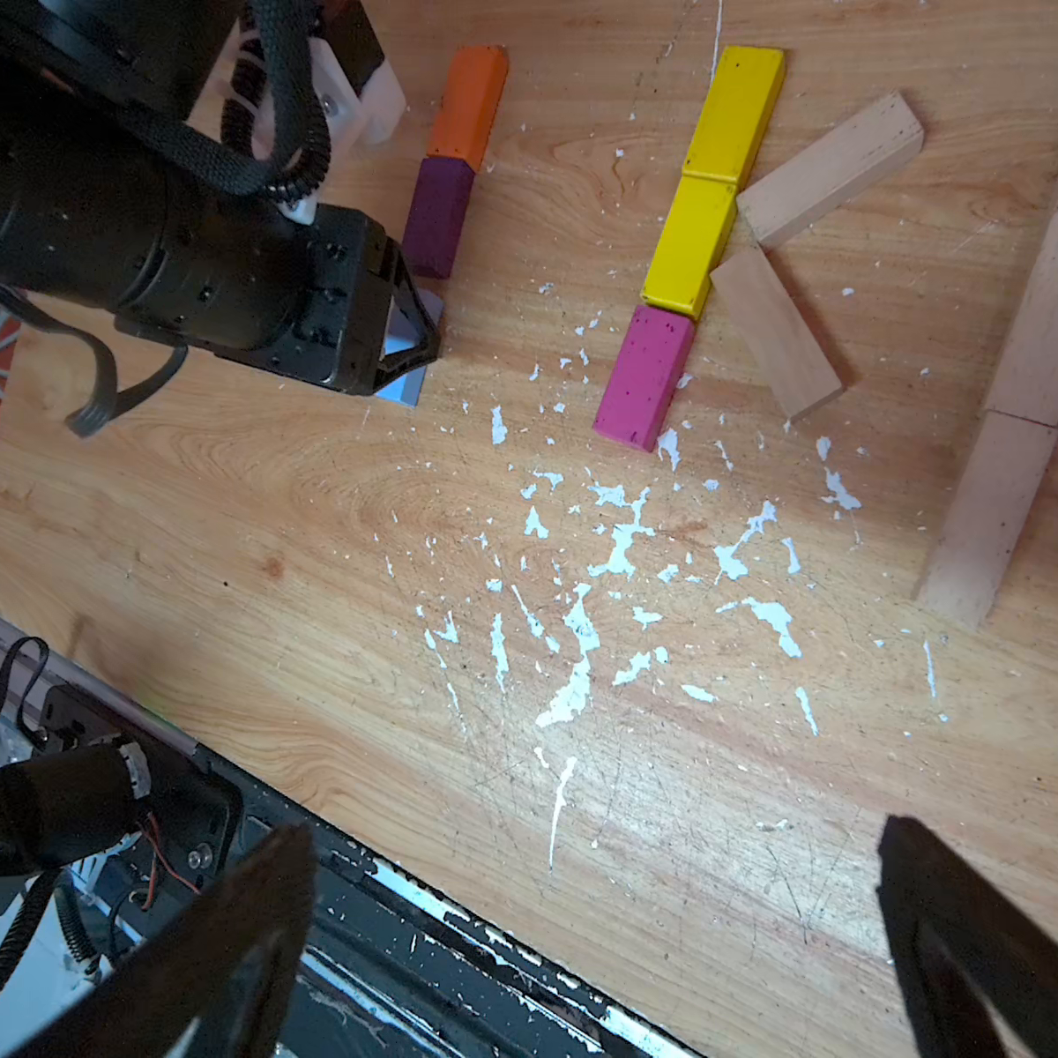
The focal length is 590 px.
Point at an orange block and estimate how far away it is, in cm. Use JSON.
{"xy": [478, 71], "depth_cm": 33.8}
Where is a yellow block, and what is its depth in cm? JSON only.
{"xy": [748, 71], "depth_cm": 27.9}
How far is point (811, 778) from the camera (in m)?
0.25
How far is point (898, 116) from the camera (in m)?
0.25
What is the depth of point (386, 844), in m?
0.33
